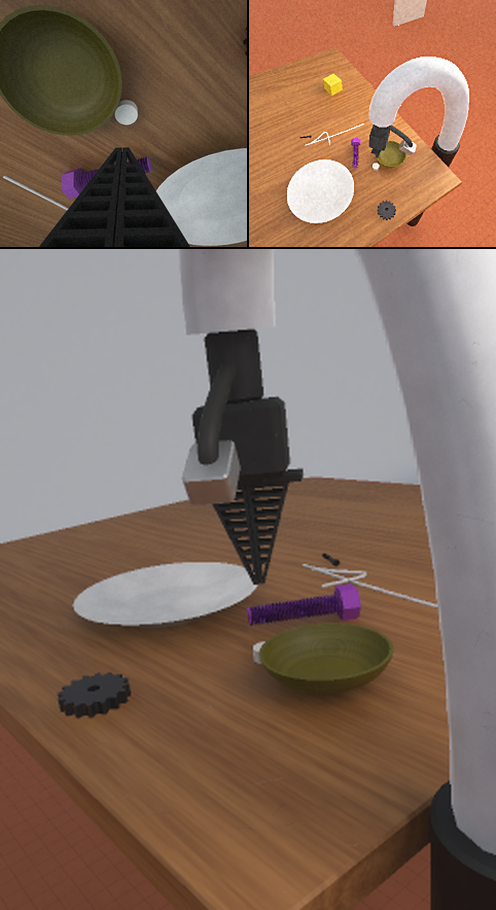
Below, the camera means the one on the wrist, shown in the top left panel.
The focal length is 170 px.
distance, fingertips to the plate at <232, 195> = 22 cm
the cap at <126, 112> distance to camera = 18 cm
